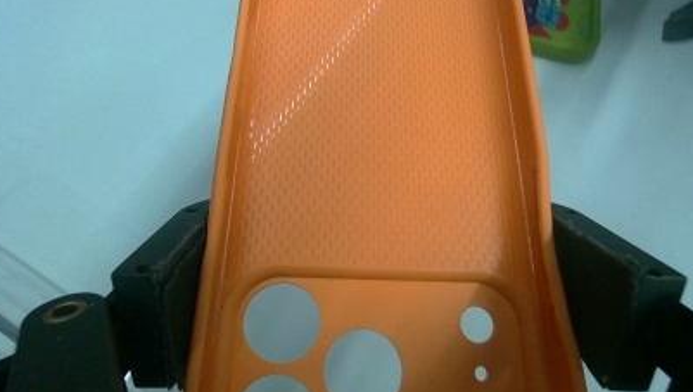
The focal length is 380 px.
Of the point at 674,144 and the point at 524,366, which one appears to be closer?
the point at 524,366

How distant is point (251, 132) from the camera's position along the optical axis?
0.308 feet

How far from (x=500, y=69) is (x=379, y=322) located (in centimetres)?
7.4

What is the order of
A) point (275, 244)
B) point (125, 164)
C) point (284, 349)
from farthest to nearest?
point (125, 164) > point (284, 349) > point (275, 244)

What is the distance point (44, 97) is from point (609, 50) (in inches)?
14.73

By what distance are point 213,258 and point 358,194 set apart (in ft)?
0.12

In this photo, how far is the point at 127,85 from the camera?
0.769 feet

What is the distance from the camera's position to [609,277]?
2.59 inches

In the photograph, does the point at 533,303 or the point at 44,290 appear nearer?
the point at 533,303

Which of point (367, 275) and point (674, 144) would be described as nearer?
point (367, 275)

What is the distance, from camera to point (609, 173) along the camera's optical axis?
23.0 cm

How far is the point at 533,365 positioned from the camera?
77mm

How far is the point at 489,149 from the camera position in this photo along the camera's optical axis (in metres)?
0.10

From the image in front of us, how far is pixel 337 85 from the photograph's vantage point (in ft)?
0.33

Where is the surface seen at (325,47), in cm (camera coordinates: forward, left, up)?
(10.3, 0.6, 4.1)

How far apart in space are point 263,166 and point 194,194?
138 millimetres

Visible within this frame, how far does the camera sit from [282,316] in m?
0.19

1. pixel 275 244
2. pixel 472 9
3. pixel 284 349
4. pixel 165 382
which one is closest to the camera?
pixel 165 382

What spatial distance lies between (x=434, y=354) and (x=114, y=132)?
226 millimetres

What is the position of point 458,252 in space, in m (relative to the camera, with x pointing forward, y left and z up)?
(0.086, -0.025, -0.013)

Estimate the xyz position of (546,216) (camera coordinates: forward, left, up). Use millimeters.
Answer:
(82, -44, -5)

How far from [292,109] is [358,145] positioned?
0.02m

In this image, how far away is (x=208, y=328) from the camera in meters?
0.07
